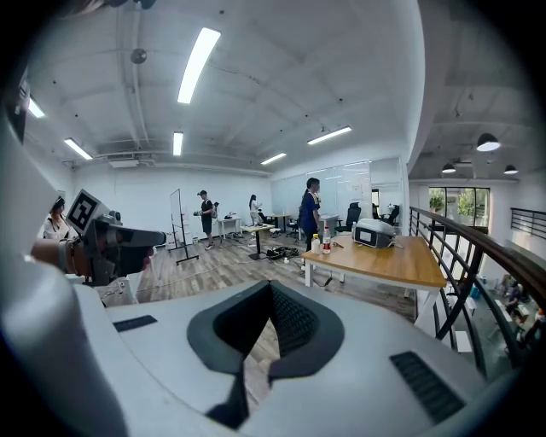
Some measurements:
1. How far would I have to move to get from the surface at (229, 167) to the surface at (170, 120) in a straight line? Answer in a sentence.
The distance is about 2.68 m.
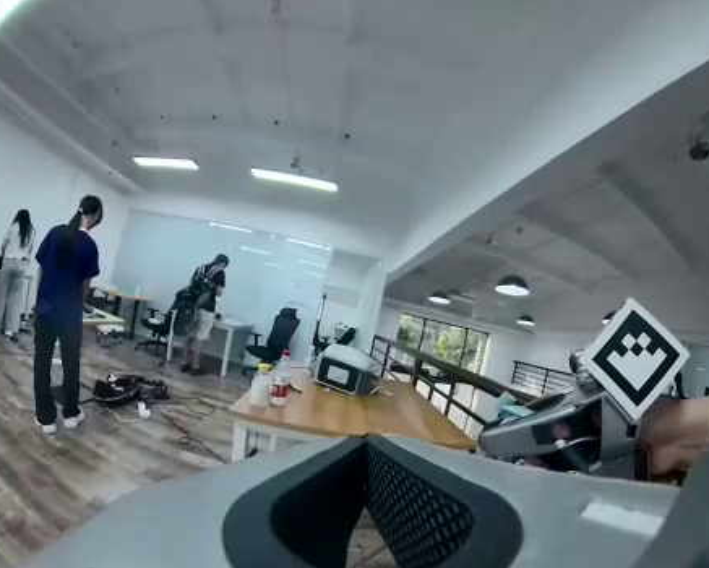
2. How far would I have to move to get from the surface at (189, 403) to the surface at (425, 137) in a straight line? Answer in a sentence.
The distance is about 4.24 m.
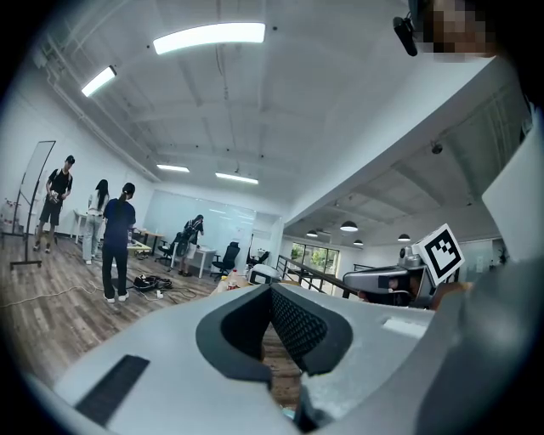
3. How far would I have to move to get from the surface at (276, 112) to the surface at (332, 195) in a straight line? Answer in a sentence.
The distance is about 2.07 m.
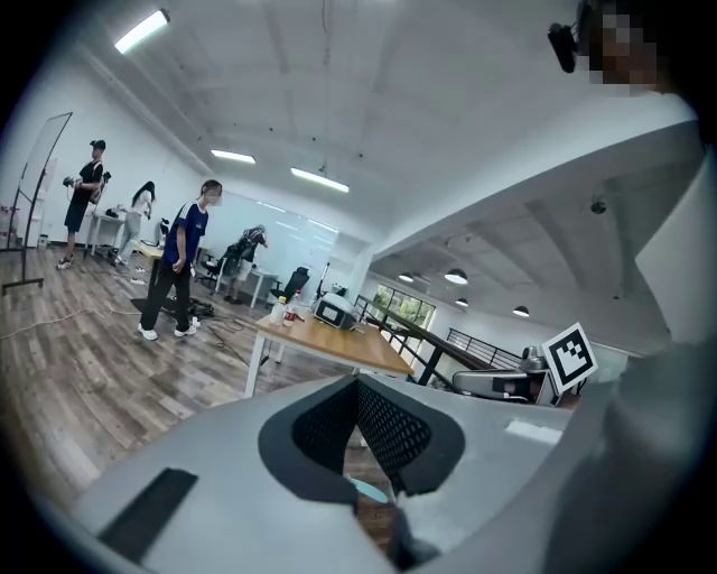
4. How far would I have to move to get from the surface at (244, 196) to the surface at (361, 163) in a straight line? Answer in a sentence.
The distance is about 3.28 m.
